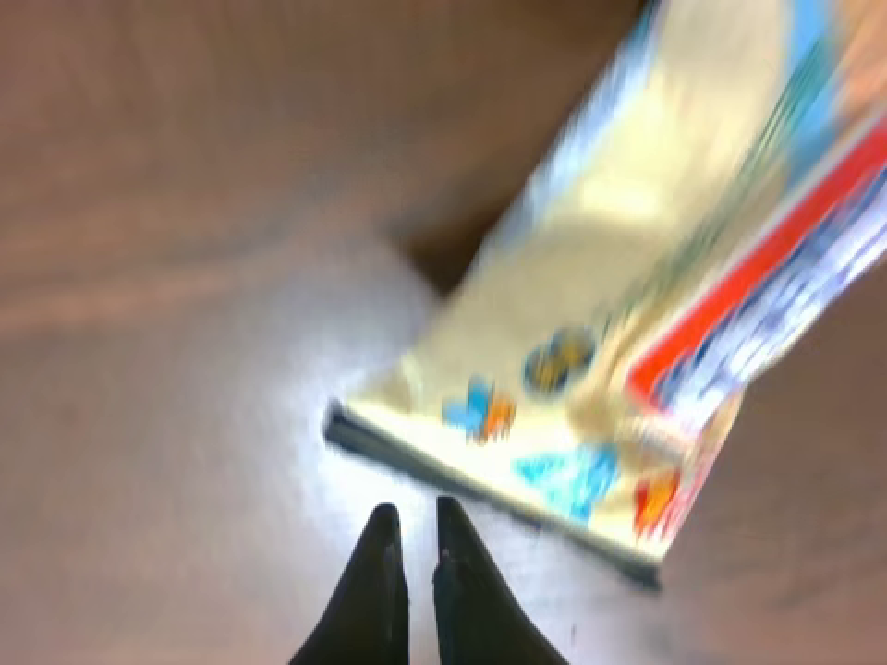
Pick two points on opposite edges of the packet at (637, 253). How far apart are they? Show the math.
Actual size ≈ 10.2 cm
Edge pixels: (536, 172), (772, 363)
Size in the image = √((772 - 536)² + (363 - 172)²) = 304 px
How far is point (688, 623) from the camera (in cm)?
25.0
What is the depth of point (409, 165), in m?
0.19
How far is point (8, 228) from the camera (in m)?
0.22
